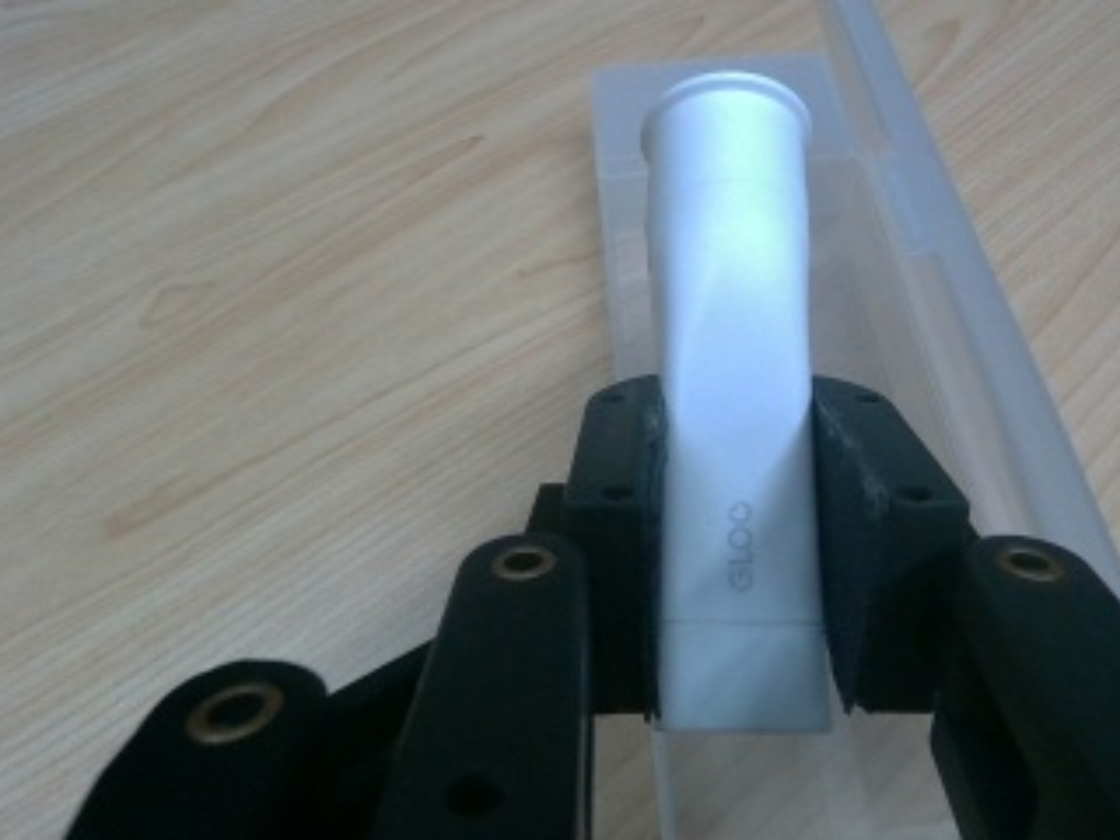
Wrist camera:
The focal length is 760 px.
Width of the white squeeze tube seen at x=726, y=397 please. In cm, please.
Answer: approx. 1.9 centimetres
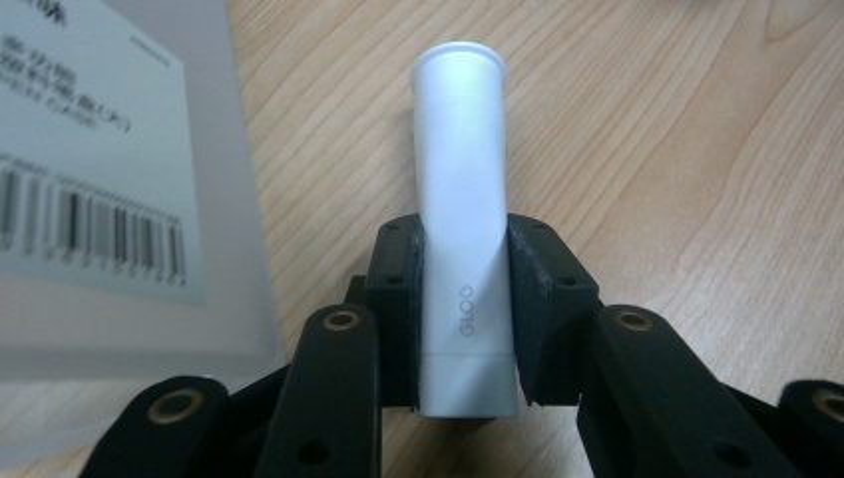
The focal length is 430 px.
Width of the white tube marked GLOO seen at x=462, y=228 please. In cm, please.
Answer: approx. 1.7 centimetres
